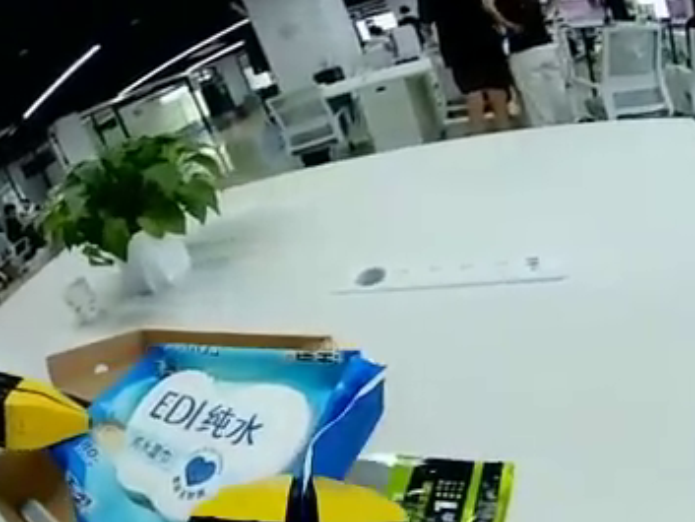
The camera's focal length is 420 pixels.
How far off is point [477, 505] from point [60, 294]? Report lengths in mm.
About 1242 mm apart.
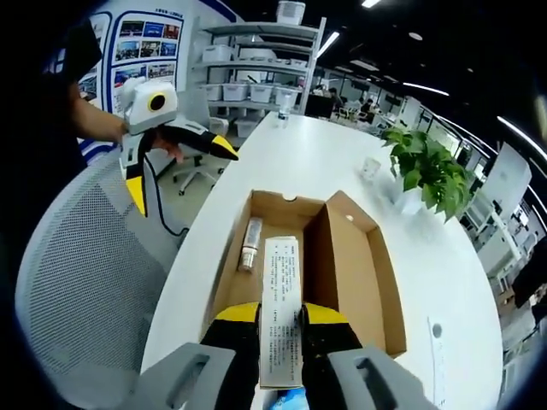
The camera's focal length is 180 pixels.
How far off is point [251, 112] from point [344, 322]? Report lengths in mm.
About 3433 mm apart.
